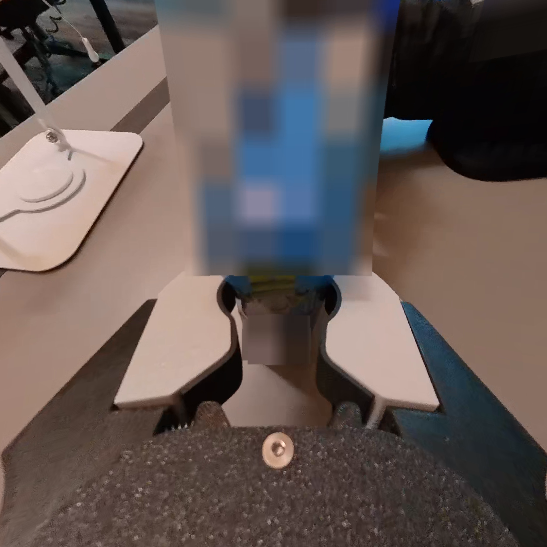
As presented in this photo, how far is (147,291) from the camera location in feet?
0.84

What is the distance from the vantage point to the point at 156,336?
0.08 meters

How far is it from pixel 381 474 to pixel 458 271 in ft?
0.84

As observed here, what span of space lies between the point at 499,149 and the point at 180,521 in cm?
41.3

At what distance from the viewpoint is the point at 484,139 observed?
0.975ft

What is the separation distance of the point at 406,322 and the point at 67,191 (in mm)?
385

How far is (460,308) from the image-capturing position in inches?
8.90

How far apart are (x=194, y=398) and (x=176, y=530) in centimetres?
2.6

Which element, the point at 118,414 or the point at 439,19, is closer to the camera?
the point at 118,414

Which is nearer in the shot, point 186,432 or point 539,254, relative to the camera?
point 186,432

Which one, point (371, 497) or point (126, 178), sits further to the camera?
point (126, 178)

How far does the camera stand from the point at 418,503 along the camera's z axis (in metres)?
0.04

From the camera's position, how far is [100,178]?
0.33 m

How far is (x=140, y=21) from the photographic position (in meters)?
2.42

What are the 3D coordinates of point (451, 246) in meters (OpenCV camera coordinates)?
(0.179, -0.027, 0.257)

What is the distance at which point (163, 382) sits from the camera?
66 millimetres

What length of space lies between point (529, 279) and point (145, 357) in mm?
315

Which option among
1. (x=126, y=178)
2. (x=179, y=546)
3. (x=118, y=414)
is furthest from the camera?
(x=126, y=178)

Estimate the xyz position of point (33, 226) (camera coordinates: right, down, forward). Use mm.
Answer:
(-263, -52, 300)

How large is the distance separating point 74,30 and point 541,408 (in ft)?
12.25

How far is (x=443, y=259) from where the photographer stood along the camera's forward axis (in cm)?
25.1

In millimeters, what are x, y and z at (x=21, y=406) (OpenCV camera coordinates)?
(-195, 103, 214)

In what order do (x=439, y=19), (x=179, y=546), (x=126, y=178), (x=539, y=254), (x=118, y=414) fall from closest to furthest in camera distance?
(x=179, y=546)
(x=118, y=414)
(x=439, y=19)
(x=539, y=254)
(x=126, y=178)
